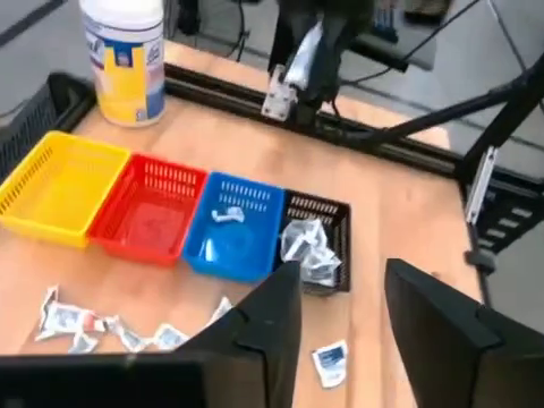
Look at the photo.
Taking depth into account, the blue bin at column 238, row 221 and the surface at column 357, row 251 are 20 centimetres apart.
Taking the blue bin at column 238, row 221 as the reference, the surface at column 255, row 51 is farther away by 174 centimetres.
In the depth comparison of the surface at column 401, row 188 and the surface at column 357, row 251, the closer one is the surface at column 357, row 251.
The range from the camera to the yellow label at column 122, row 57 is 55 centimetres.
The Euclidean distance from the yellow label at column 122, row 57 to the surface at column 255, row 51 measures 192 centimetres.
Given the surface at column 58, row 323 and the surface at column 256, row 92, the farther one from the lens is the surface at column 256, row 92.
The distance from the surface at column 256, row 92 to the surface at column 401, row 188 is 35 centimetres.
